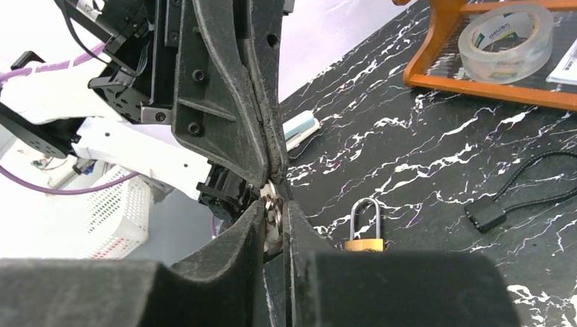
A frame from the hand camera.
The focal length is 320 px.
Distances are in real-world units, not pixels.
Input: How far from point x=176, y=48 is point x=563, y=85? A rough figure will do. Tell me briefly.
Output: distance from point x=563, y=85 to point x=176, y=48 is roughly 470 mm
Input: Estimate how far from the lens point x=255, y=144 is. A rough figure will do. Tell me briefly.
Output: Point x=255, y=144 appears at a camera distance of 138 mm.
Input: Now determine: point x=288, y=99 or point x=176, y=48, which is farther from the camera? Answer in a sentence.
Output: Of point x=288, y=99 and point x=176, y=48, the camera is farther from point x=288, y=99.
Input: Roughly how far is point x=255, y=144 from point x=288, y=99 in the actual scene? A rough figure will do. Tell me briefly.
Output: From point x=255, y=144 to point x=288, y=99 it is 639 mm.
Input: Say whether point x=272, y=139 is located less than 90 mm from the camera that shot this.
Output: No
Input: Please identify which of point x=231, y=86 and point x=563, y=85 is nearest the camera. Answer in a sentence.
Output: Between point x=231, y=86 and point x=563, y=85, the one more in the foreground is point x=231, y=86.
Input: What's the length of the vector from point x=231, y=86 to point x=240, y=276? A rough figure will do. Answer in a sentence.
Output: The vector from point x=231, y=86 to point x=240, y=276 has a length of 94 mm.
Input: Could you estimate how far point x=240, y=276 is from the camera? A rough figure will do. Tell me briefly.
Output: The distance from the camera to point x=240, y=276 is 78 mm.
